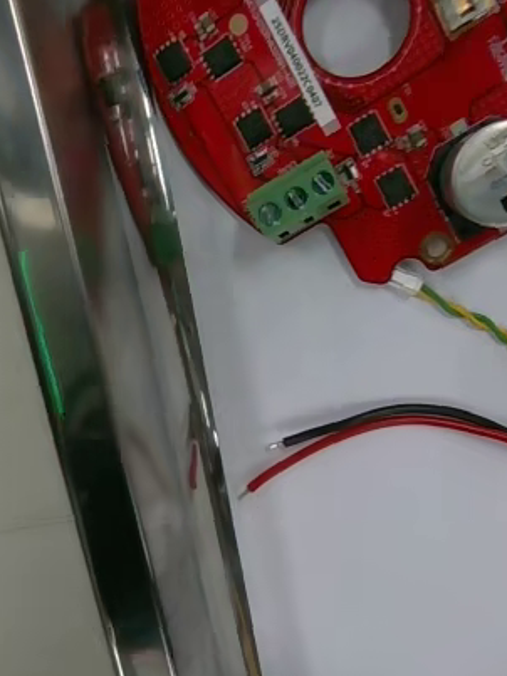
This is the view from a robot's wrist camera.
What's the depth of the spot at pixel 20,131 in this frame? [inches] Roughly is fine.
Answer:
4
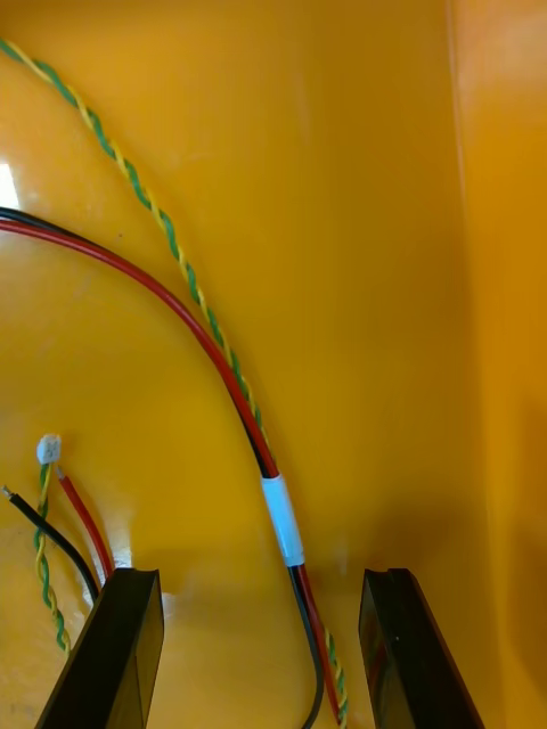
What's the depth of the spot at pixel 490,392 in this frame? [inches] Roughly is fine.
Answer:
4
